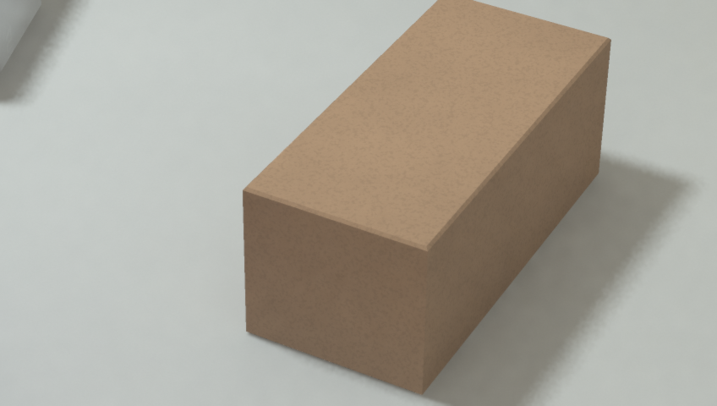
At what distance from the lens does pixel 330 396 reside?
21.67 inches

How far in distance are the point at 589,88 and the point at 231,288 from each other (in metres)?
0.117

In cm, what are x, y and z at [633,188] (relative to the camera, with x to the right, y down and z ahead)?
(8.2, -0.4, 62.9)

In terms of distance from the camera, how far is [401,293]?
535 mm

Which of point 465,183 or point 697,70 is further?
point 697,70

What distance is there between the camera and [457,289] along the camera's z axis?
0.551 meters

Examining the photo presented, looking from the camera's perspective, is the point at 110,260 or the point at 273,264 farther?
the point at 110,260

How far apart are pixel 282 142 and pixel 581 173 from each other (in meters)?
0.093

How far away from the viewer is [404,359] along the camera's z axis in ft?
1.793

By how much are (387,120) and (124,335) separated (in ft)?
0.301

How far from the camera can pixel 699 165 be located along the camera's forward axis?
639 millimetres

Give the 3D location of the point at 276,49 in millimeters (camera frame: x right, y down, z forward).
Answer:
(-27, -50, 691)

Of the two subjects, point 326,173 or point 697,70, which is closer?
point 326,173

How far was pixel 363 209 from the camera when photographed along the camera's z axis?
0.536 metres

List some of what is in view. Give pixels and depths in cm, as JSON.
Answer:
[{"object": "box", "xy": [424, 190], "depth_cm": 54.3}]

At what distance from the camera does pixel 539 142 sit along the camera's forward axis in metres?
0.576

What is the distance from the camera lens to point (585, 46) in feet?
1.972

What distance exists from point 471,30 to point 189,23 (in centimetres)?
13.1
